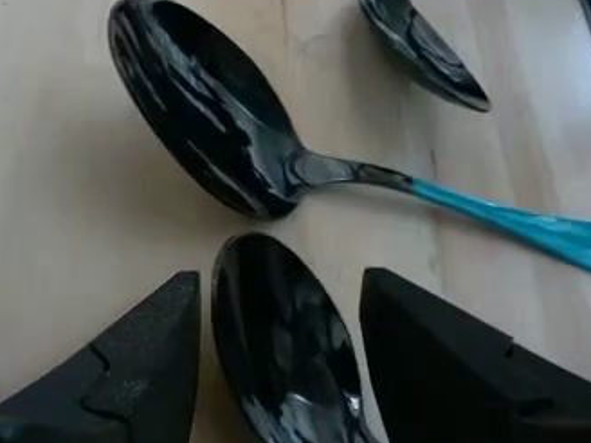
Which direction along each gripper axis, and how far, to get the fingertips on the spoon at pixel (x=283, y=352)?
=> Left: 0 mm / down: 9 mm / back: 5 mm
